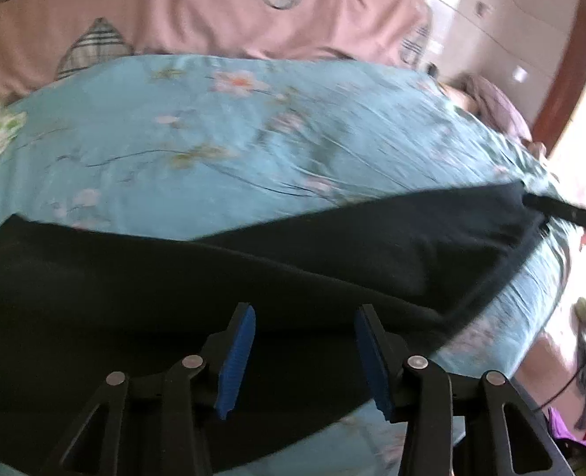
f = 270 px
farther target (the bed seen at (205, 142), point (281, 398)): The bed seen at (205, 142).
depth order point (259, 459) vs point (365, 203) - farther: Point (365, 203).
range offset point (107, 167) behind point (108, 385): 20 cm.
